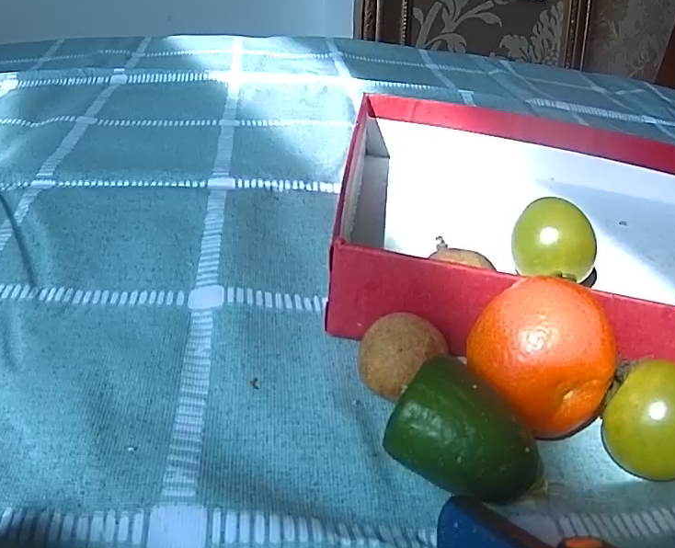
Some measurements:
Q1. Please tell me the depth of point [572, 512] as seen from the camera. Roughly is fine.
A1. about 0.17 m

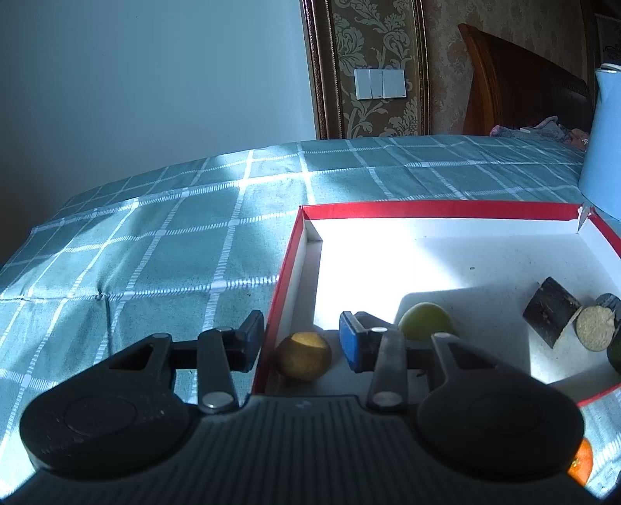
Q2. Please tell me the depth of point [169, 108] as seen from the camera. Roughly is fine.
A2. about 0.63 m

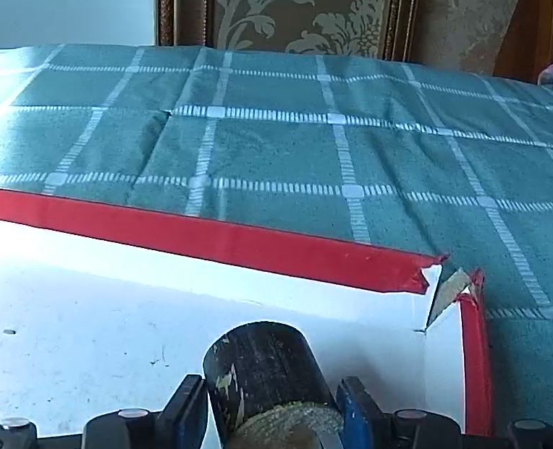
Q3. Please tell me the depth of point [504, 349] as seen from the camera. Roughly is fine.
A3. about 0.22 m

